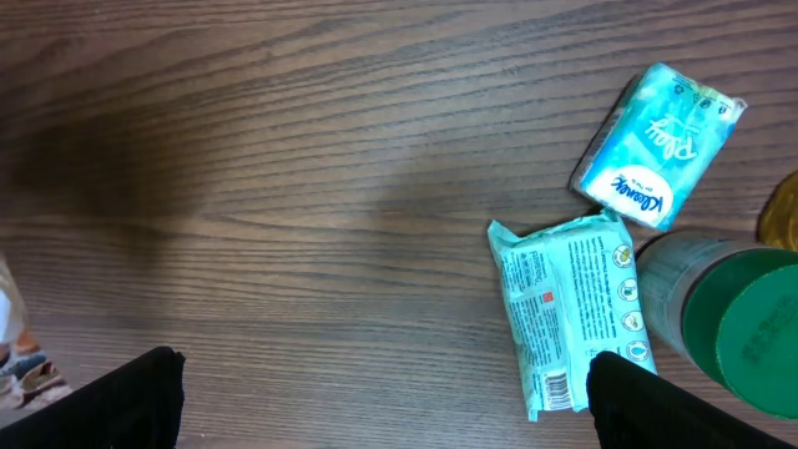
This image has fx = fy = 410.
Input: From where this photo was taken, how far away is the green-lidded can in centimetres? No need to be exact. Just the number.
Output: 17
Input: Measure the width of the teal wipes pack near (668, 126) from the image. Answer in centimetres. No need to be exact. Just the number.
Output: 5
